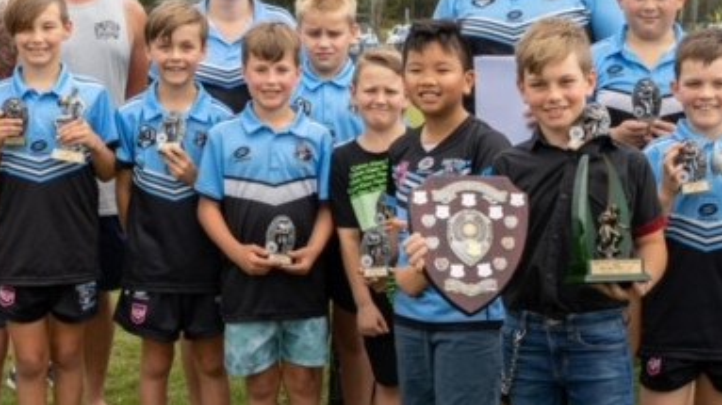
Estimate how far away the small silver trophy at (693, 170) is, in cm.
353.1
